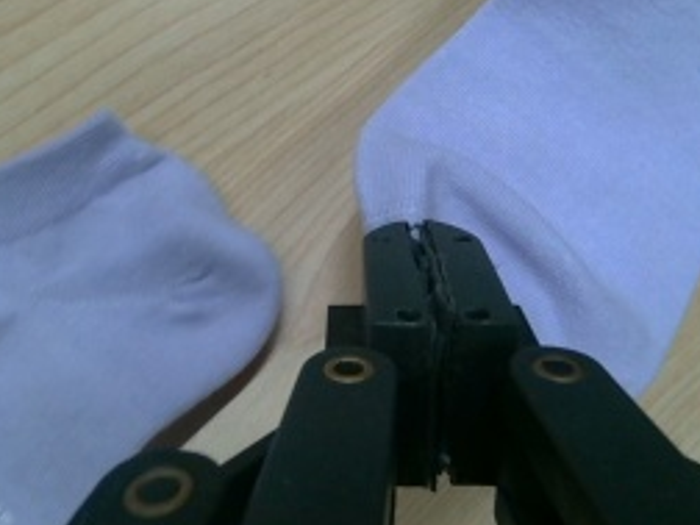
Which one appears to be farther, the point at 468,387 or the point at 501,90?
the point at 501,90

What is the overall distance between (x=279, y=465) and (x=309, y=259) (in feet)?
0.304

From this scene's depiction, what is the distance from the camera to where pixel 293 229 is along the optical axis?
15.2cm

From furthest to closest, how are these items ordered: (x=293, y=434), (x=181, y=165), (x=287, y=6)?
(x=287, y=6) > (x=181, y=165) > (x=293, y=434)

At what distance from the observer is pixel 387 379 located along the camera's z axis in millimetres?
72

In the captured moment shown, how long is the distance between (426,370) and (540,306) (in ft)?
0.181

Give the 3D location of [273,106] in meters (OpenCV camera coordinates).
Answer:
(-0.021, -0.043, 0.164)

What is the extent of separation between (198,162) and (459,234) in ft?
0.270

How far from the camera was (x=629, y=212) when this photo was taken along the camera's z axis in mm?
155

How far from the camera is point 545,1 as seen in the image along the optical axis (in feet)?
0.544

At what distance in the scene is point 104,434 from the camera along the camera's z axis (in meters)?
0.129

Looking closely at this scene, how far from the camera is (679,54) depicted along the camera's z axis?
0.168 meters

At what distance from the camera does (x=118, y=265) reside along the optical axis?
0.139 m

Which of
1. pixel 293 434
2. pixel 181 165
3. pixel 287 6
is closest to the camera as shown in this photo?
pixel 293 434

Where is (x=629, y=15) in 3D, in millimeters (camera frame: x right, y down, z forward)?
(79, -70, 166)

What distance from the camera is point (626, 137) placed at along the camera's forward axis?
16.4 cm

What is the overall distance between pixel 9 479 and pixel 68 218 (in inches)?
2.26

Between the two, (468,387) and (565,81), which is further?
(565,81)

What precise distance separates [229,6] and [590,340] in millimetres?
135

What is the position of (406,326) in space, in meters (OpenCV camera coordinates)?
(0.007, 0.008, 0.080)

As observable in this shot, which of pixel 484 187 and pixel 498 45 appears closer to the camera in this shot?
pixel 484 187

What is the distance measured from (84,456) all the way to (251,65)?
0.108 meters

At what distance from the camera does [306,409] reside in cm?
6.7
